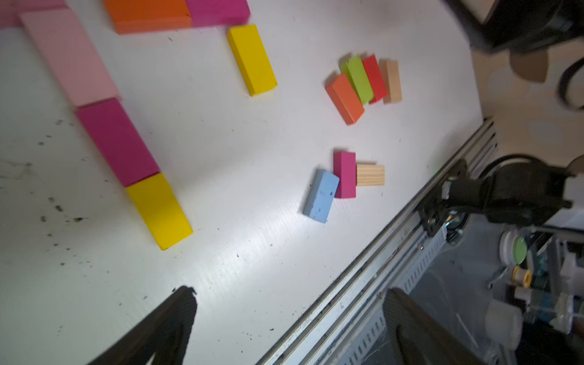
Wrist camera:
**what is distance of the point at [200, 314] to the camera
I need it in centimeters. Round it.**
20 centimeters.

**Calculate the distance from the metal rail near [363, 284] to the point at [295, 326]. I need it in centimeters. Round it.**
12 centimeters.

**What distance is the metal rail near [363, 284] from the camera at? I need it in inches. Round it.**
12 inches.

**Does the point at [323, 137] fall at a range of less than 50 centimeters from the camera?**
Yep.

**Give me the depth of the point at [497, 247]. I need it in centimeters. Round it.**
54 centimeters.

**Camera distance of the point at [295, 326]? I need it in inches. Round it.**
10 inches.

